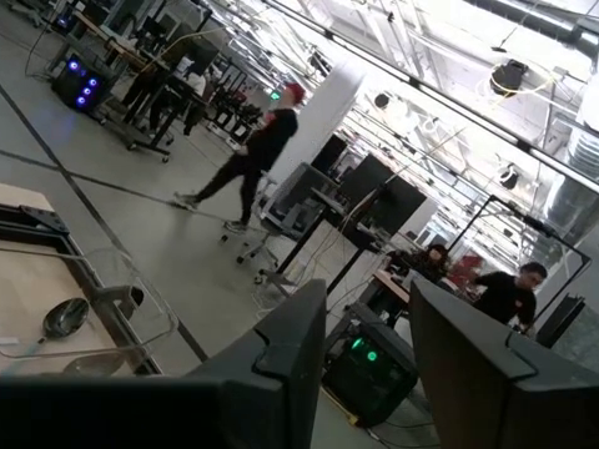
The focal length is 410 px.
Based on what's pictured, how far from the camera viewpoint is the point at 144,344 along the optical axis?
0.597 m

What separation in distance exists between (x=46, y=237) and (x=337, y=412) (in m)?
2.459

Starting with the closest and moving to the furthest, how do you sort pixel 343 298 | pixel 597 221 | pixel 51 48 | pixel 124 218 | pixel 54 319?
pixel 54 319 < pixel 124 218 < pixel 343 298 < pixel 597 221 < pixel 51 48

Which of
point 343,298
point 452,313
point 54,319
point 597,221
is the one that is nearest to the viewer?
point 452,313

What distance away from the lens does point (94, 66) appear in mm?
4751

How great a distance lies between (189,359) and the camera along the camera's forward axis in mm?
2296

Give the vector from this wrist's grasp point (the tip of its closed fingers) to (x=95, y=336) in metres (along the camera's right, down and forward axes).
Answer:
(-0.300, 0.136, 0.475)

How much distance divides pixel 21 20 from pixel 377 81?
4.502 metres

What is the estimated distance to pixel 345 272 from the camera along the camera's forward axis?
355.5 centimetres

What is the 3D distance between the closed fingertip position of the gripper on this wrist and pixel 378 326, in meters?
2.973

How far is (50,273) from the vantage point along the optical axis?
2.112 ft

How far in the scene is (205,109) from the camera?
5.628m

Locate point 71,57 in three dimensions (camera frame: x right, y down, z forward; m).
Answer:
(-2.545, -1.871, 4.760)

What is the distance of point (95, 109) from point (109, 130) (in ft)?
0.975

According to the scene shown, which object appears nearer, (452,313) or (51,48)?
(452,313)

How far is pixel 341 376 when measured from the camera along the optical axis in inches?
113.86

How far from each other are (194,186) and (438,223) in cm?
308.6

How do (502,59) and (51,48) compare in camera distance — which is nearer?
(502,59)

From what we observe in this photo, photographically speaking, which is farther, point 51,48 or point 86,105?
point 51,48

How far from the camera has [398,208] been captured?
10.988ft

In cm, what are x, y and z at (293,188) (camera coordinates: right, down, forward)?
(-4.0, -30.7, 353.9)

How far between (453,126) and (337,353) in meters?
3.429

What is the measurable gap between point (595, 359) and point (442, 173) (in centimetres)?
281.6

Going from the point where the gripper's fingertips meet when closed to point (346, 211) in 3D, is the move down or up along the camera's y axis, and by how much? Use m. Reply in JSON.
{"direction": "up", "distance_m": 0.130}

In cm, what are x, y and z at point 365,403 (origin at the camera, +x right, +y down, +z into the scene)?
(45.7, 124.1, 278.3)

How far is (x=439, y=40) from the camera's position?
4.364 metres

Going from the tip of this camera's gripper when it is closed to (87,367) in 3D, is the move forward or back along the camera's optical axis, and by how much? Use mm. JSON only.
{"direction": "forward", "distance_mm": 406}
